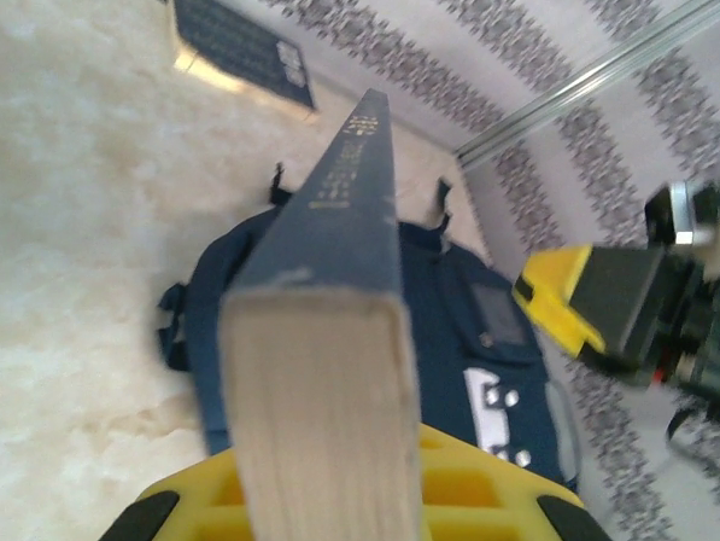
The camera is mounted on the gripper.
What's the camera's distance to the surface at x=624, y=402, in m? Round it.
I'd estimate 0.72 m.
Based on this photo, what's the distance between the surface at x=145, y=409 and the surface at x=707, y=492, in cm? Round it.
I get 72 cm.
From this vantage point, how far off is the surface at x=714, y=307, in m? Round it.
0.24 m, roughly.
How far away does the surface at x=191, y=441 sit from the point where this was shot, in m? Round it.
Close to 0.34 m.
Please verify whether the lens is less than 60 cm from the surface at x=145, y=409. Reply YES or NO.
YES
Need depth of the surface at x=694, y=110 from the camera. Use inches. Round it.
Approximately 28 in.
